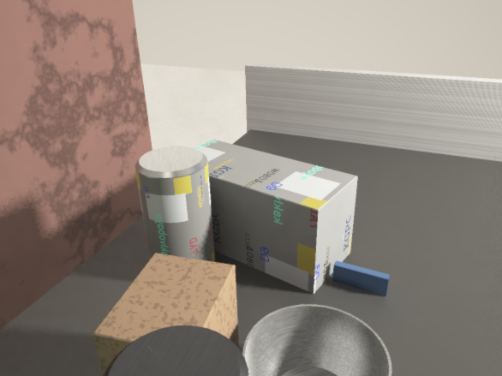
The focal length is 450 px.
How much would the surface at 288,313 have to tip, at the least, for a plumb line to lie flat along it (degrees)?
5°
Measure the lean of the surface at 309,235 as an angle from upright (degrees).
0°
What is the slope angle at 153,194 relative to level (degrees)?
90°
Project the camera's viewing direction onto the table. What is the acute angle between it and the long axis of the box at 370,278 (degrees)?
63°
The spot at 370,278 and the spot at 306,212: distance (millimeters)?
93 millimetres
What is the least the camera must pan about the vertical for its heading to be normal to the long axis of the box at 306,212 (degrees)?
36°
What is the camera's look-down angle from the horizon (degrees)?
27°
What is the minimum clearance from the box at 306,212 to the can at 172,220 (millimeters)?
5 millimetres
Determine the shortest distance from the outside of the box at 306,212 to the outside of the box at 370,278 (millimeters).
5 millimetres
